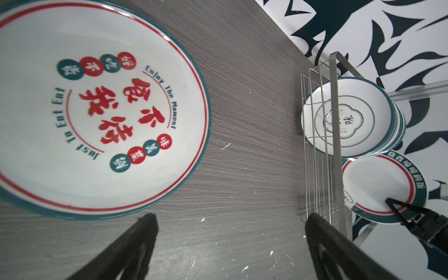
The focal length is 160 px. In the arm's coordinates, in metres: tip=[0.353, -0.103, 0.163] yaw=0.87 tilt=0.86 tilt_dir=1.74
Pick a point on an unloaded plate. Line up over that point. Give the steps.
Unloaded plate: at (97, 109)
Spot straight below the gripper: (169, 193)
Offset right in the picture ≈ -0.074 m
Offset up in the picture ≈ 0.085 m
Picture right, in the arm's axes = (cos(yaw), sin(yaw)) = (cos(0.87), sin(0.87)) = (0.645, 0.764)
Picture up, in the arm's axes = (-sin(yaw), cos(yaw)) = (-0.764, 0.645)
Move = offset right · picture right + offset up · picture up = -0.074 · (0.645, 0.764) + 0.085 · (-0.764, 0.645) = (-0.113, -0.002) m
New position = tip + move = (0.353, -0.103) + (-0.113, -0.002) = (0.240, -0.105) m
Length of the move = √((-0.113)² + (-0.002)²) = 0.113 m
Already lined up (within 0.02 m)? 0.113 ≥ 0.02, so no
